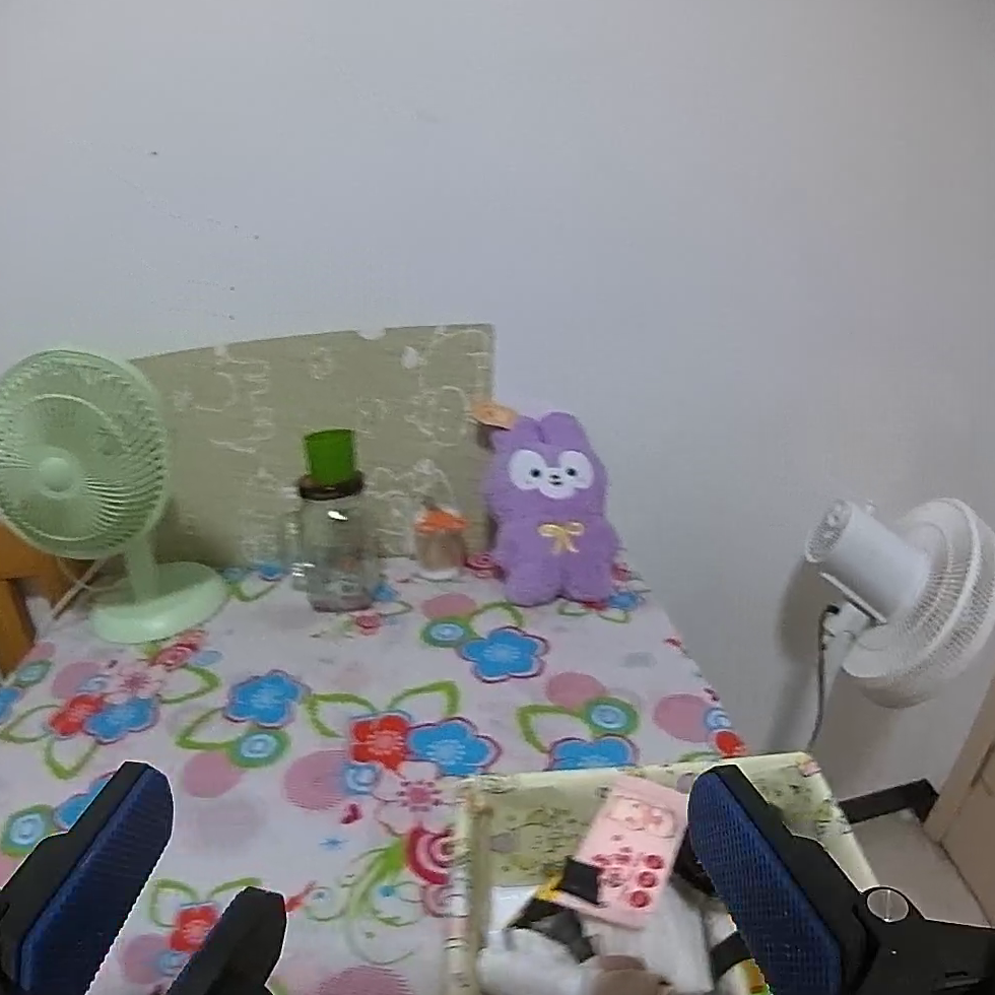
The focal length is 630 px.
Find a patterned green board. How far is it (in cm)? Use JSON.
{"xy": [323, 404], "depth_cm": 70.9}
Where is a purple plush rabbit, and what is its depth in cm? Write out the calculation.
Location: (553, 511)
Opposite edges: (490, 515), (606, 506)
Size in pixels = √((606 − 490)² + (515 − 506)²) = 116 px
True size ≈ 12.7 cm
Depth = focal length × true size ÷ size in pixels = 630 × 12.7 ÷ 116 = 69.0 cm
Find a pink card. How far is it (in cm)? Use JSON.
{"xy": [633, 851], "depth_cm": 23.8}
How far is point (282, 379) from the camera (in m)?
0.69
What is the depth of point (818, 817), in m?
0.26
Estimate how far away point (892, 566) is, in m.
0.60
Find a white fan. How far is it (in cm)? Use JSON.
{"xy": [912, 597], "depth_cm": 60.2}
